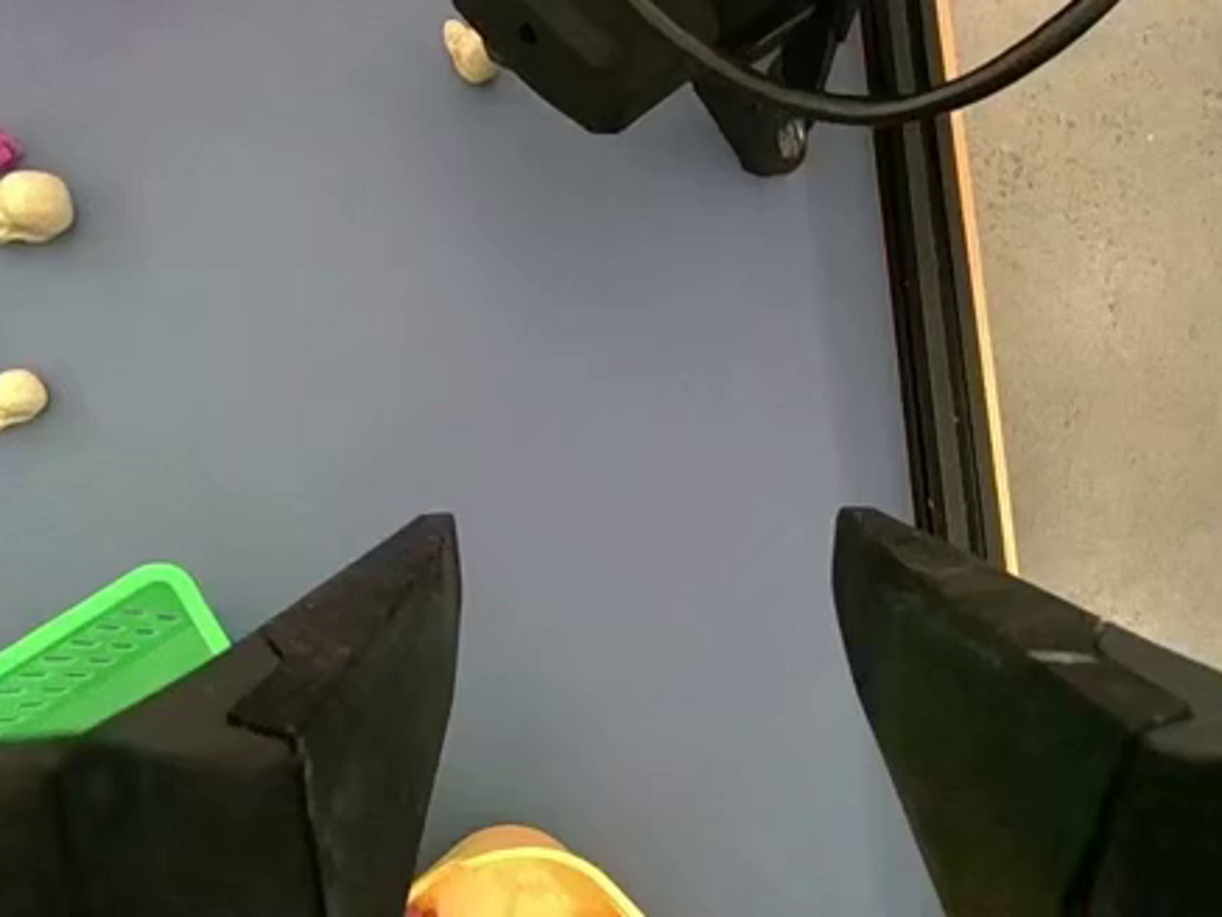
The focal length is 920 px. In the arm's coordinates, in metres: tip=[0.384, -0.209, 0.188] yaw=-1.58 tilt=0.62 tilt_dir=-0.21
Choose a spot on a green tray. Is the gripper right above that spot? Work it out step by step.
Green tray: pixel (135, 636)
Spot straight below the gripper: (507, 607)
Error right in the picture ≈ -0.103 m
Error up in the picture ≈ -0.010 m
Picture right, in the arm's axes = (cos(yaw), sin(yaw)) = (cos(-1.58), sin(-1.58)) = (-0.009, -1.000)
Picture up, in the arm's axes = (-sin(yaw), cos(yaw)) = (1.000, -0.009)
Move = error right * picture right + error up * picture up = -0.103 * (-0.009, -1.000) + (-0.010) * (1.000, -0.009) = (-0.009, 0.103) m
New position = tip + move = (0.384, -0.209) + (-0.009, 0.103) = (0.375, -0.106) m
Distance to move = sqrt((-0.009)^2 + 0.103^2) = 0.103 m
Lined up (within 0.02 m)? 0.103 >= 0.02, so no
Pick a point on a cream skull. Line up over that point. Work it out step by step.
Cream skull: pixel (23, 213)
Spot straight below the gripper: (507, 607)
Error right in the picture ≈ -0.149 m
Error up in the picture ≈ 0.112 m
Picture right, in the arm's axes = (cos(yaw), sin(yaw)) = (cos(-1.58), sin(-1.58)) = (-0.009, -1.000)
Picture up, in the arm's axes = (-sin(yaw), cos(yaw)) = (1.000, -0.009)
Move = error right * picture right + error up * picture up = -0.149 * (-0.009, -1.000) + 0.112 * (1.000, -0.009) = (0.113, 0.148) m
New position = tip + move = (0.384, -0.209) + (0.113, 0.148) = (0.497, -0.061) m
Distance to move = sqrt(0.113^2 + 0.148^2) = 0.186 m
Lined up already (within 0.02 m)? 0.186 >= 0.02, so no
